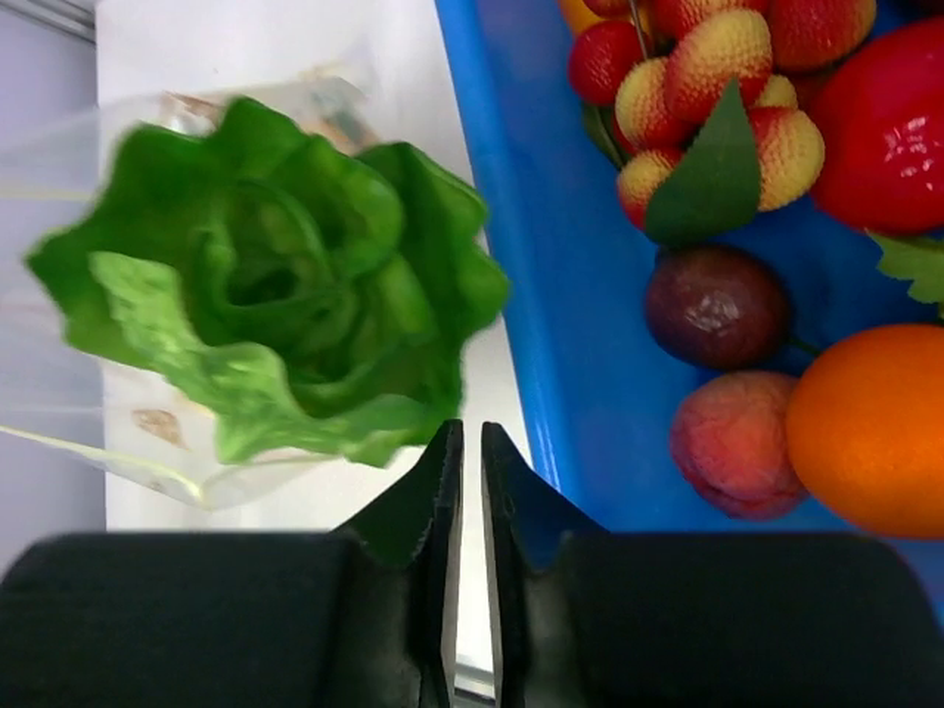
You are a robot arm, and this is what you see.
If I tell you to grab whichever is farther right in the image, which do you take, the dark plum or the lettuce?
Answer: The dark plum
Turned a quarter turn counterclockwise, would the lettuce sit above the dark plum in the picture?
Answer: No
